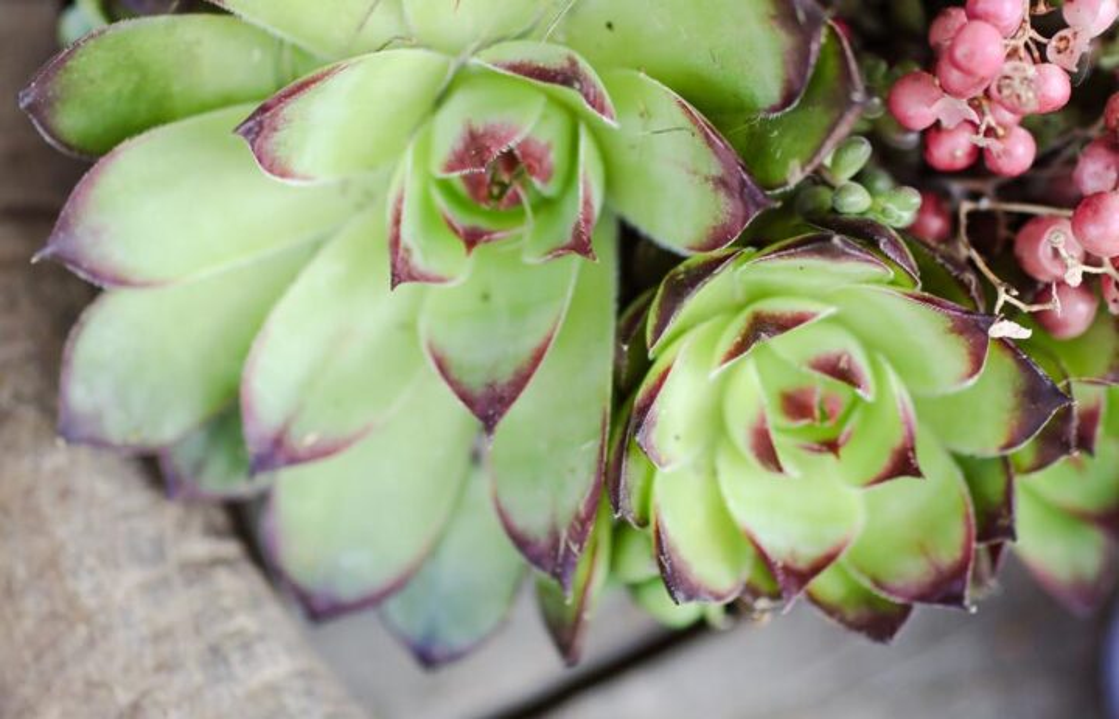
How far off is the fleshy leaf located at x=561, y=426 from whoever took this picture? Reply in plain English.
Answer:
Approximately 19.5cm.
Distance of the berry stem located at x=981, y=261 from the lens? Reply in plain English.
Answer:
That's 18.7cm.
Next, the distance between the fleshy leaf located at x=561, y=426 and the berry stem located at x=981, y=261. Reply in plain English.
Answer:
Roughly 4.5cm in a straight line.
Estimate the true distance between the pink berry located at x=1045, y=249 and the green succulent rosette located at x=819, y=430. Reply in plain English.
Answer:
It's about 3.0cm.
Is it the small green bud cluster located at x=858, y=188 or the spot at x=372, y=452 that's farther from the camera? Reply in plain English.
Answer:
The spot at x=372, y=452.
